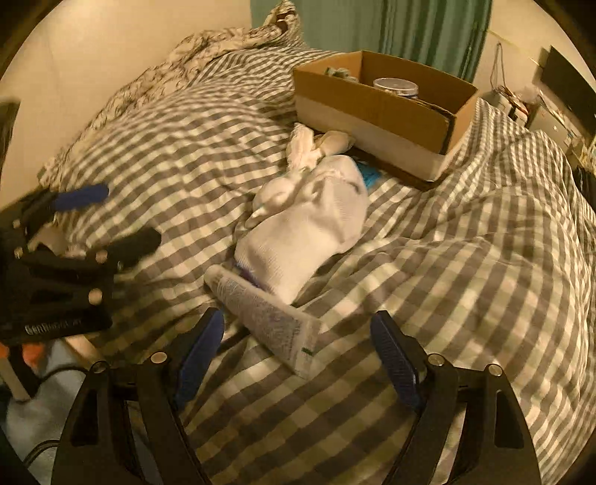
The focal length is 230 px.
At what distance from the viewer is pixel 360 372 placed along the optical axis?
0.297 feet

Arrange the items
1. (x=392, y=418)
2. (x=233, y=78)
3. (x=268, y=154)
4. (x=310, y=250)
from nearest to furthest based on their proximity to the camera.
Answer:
(x=392, y=418) < (x=310, y=250) < (x=268, y=154) < (x=233, y=78)

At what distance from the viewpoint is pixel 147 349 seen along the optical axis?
12.7 centimetres

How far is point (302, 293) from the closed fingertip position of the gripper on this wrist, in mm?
21

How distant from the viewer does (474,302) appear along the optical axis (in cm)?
9.2

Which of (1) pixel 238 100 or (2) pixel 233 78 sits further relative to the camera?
(2) pixel 233 78

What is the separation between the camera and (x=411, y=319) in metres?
0.102

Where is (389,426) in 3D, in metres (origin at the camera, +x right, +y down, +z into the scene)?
(0.038, 0.073, 0.068)

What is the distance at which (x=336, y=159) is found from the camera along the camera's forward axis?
0.176 metres

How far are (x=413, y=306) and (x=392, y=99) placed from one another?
0.645 ft

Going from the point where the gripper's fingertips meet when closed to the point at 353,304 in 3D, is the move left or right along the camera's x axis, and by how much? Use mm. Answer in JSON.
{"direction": "right", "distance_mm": 29}

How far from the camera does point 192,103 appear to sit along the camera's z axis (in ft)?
0.729

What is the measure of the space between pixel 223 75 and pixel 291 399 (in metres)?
0.522

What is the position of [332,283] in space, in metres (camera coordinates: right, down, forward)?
(0.022, 0.021, 0.143)

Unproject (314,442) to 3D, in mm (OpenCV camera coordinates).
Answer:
(7, 81, 72)

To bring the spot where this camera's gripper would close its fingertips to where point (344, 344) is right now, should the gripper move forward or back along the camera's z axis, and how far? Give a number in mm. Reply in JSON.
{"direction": "back", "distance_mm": 26}

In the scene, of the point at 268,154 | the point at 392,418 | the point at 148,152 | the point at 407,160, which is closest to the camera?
the point at 392,418

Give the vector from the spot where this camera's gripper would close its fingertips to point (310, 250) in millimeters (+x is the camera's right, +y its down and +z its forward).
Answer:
(7, -36, 15)

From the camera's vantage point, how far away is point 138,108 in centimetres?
35.2

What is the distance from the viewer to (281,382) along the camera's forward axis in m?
0.098

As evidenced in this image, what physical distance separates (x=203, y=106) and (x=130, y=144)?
10.8 centimetres

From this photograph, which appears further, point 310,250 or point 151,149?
point 151,149

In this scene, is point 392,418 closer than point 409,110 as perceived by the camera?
Yes

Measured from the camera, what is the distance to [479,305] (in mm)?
90

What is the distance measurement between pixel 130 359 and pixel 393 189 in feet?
0.985

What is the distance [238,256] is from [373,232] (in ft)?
0.404
